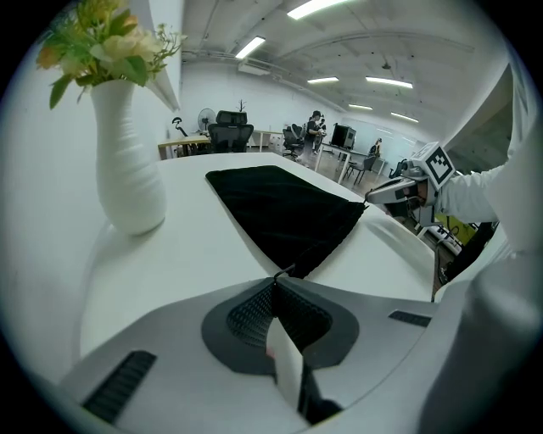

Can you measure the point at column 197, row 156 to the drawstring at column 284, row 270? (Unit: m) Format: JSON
{"estimate_m": 0.60}
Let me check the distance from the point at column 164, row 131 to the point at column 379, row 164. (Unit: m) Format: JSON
{"estimate_m": 7.00}
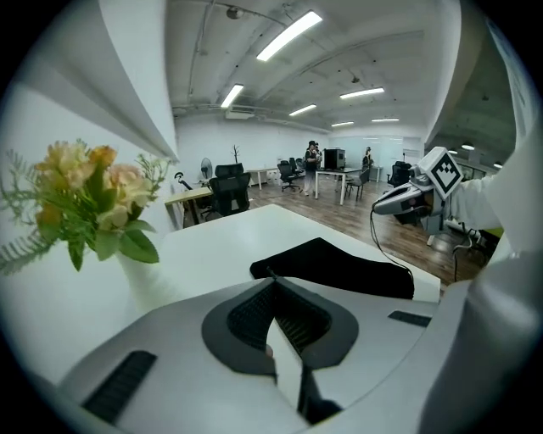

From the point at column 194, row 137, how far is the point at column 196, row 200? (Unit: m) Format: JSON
{"estimate_m": 2.51}
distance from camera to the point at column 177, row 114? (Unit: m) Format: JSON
{"estimate_m": 2.59}
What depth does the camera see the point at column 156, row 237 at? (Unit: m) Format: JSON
{"estimate_m": 0.74}
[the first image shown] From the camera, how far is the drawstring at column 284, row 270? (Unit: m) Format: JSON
{"estimate_m": 0.14}
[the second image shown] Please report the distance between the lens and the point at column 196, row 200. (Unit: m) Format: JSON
{"estimate_m": 2.27}
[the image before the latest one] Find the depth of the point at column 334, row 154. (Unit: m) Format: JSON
{"estimate_m": 4.99}
